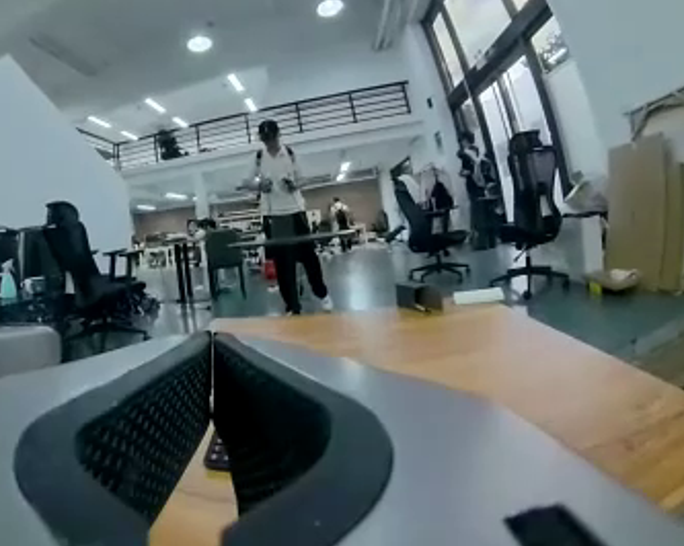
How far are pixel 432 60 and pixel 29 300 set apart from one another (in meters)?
7.066

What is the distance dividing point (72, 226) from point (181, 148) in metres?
5.955

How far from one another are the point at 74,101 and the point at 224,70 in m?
4.176

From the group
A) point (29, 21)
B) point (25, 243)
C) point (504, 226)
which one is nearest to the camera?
point (29, 21)

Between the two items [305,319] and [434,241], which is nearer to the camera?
[305,319]

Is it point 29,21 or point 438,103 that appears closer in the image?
point 29,21

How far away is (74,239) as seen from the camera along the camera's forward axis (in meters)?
1.519

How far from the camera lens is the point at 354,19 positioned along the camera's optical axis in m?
5.678

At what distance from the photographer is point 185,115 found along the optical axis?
6.268 metres

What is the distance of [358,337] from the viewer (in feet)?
3.147

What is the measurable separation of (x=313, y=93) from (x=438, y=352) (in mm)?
7086

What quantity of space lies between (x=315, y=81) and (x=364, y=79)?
1.149 metres

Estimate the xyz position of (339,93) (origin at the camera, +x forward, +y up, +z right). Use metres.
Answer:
(6.402, 3.940, 0.184)

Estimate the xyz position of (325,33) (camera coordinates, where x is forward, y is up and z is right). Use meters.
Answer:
(5.907, 5.323, 0.031)

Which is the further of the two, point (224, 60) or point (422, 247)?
point (224, 60)

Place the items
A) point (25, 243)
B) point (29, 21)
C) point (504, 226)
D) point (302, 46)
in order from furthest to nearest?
point (302, 46) > point (504, 226) > point (25, 243) > point (29, 21)

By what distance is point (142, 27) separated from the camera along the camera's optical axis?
4027 millimetres

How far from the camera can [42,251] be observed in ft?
7.608

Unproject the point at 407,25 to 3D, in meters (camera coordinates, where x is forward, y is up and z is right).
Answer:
(5.399, 4.812, 1.763)

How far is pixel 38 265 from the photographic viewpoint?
229.3cm

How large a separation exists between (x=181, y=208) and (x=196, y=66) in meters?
3.502

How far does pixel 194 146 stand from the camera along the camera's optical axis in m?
6.394

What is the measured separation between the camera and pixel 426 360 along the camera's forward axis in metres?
0.779
